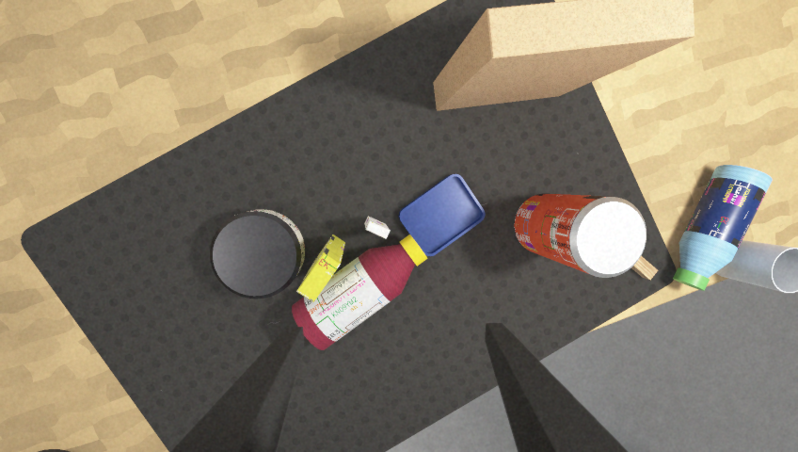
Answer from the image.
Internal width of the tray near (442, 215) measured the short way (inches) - 2.1 inches
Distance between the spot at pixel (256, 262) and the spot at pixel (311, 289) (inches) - 4.0 inches
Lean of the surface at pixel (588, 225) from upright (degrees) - 90 deg
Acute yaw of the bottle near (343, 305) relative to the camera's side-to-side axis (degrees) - 36 deg
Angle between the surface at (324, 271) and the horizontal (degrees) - 0 deg
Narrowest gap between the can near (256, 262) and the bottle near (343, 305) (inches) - 0.7 inches
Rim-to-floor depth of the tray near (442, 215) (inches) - 0.3 inches
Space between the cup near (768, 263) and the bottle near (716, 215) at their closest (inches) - 0.3 inches
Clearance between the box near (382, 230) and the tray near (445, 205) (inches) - 0.6 inches
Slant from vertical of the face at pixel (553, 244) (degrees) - 0 deg
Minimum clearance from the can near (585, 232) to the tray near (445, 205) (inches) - 1.4 inches
